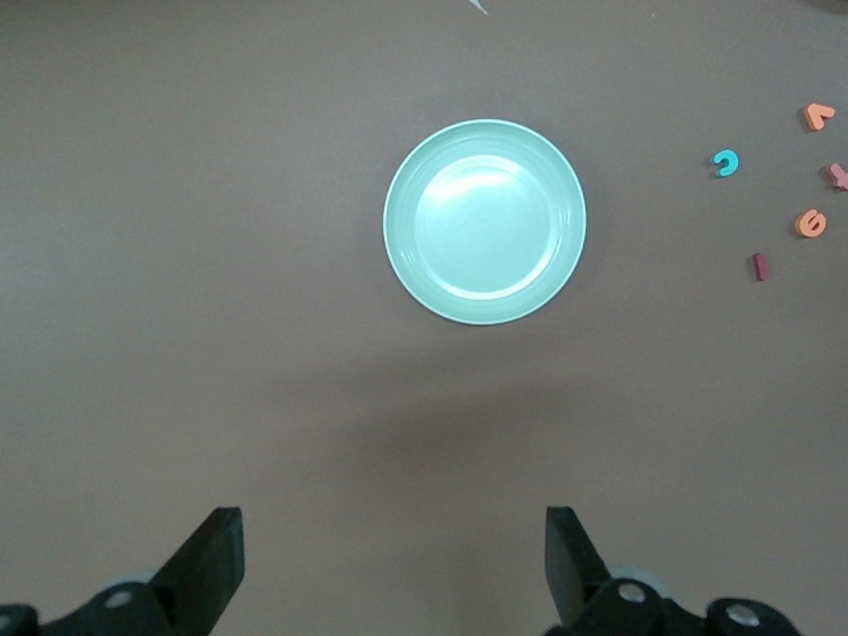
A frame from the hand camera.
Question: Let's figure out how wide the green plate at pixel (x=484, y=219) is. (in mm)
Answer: Somewhere near 196 mm.

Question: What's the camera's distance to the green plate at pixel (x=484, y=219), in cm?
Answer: Approximately 51.8 cm.

